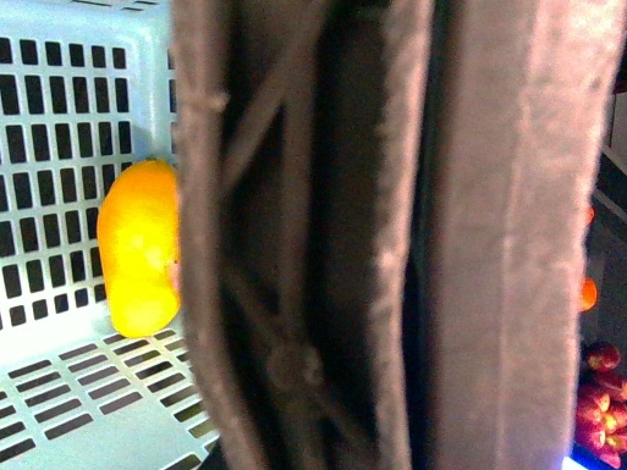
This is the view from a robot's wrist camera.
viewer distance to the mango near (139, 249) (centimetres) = 27.4
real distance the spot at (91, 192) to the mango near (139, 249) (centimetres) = 6.1
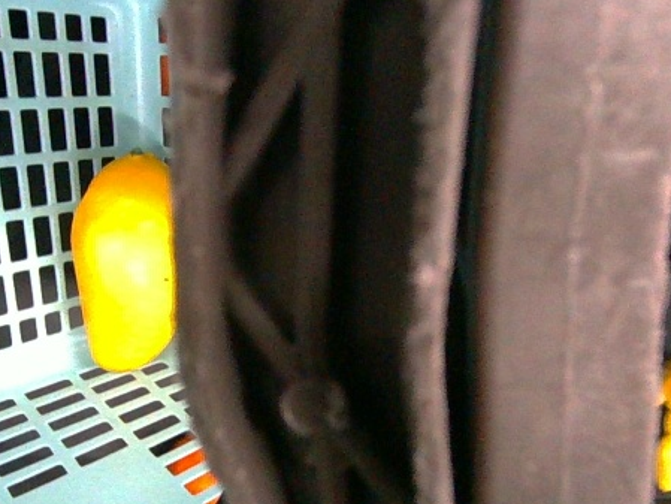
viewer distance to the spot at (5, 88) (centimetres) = 27.0
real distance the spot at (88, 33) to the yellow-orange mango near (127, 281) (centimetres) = 12.5
